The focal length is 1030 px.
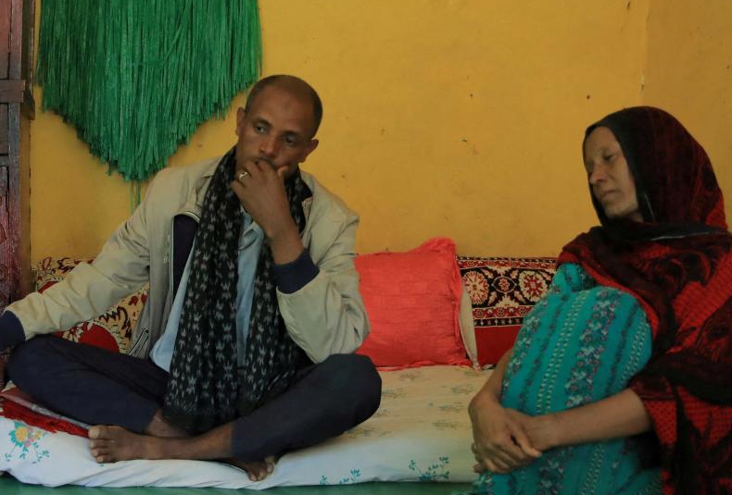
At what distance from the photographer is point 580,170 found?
4.02 meters

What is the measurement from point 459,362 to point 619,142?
5.03 feet

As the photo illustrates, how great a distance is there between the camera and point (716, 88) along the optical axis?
11.7 feet

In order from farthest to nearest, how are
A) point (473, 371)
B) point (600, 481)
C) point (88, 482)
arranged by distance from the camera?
point (473, 371) > point (88, 482) > point (600, 481)

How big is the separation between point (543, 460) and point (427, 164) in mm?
2067

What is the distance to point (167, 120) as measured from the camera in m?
3.49

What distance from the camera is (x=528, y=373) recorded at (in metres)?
1.97

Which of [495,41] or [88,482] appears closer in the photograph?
[88,482]

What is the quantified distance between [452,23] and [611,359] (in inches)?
85.4

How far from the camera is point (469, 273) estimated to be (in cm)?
363

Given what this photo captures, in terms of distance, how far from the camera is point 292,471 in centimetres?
242

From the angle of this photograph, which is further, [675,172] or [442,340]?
[442,340]

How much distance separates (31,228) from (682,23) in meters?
2.42

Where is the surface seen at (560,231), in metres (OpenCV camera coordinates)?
(0.74, -0.06, 4.04)

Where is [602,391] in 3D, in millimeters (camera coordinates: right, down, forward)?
(431, 263, 1952)

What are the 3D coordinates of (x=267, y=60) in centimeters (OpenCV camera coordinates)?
(-35, -67, 366)

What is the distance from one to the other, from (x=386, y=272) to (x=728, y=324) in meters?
1.64

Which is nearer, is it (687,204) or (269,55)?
(687,204)

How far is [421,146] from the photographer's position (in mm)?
3856

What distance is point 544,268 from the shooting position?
12.2 ft

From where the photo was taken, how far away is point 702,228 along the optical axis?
203cm

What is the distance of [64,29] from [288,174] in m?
1.42

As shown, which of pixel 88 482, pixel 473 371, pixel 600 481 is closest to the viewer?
pixel 600 481
